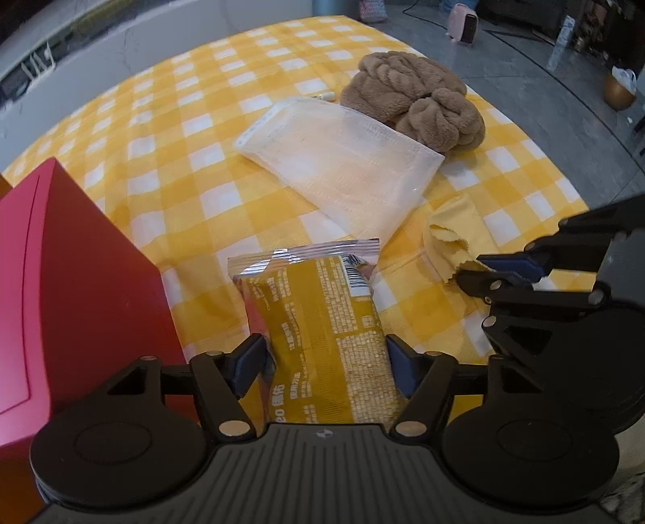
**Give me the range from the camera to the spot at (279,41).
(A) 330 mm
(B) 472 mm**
A

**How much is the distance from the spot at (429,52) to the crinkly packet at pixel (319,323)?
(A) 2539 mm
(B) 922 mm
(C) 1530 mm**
C

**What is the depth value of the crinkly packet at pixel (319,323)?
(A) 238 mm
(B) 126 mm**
B

